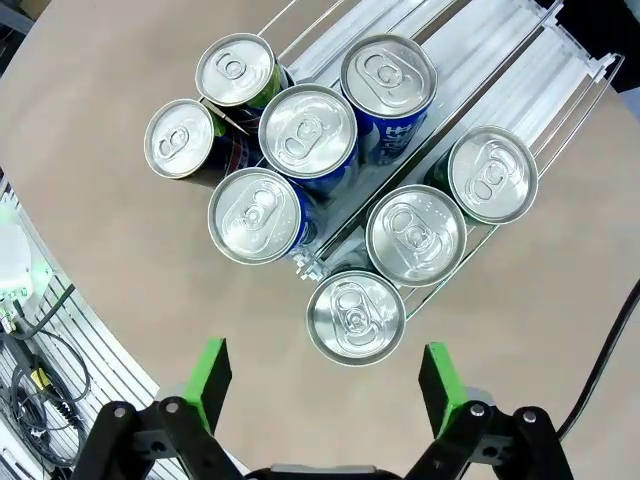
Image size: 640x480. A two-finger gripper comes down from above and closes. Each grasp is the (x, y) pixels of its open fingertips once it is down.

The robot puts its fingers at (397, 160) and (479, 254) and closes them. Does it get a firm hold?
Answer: Yes

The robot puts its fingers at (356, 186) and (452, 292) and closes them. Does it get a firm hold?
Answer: Yes

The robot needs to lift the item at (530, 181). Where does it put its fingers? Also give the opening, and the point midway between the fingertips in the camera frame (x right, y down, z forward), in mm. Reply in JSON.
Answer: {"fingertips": [[364, 190], [454, 279]], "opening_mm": 75, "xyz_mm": [53, -8, 204]}

